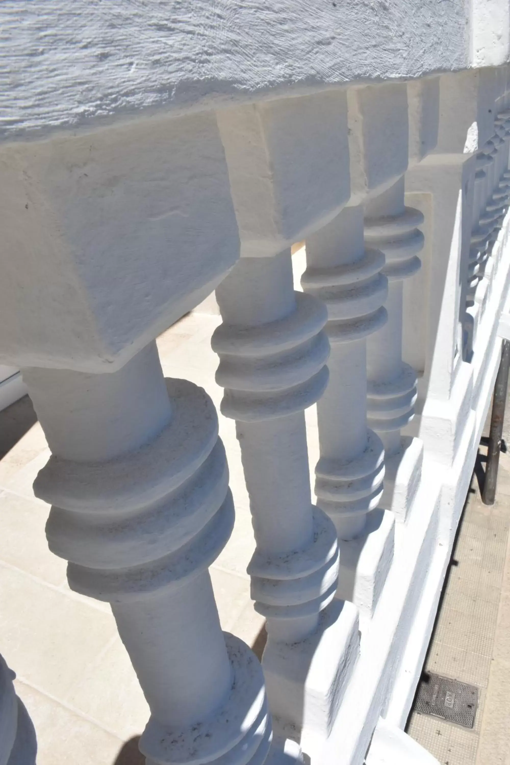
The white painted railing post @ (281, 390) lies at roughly 70.4 centimeters from the camera.
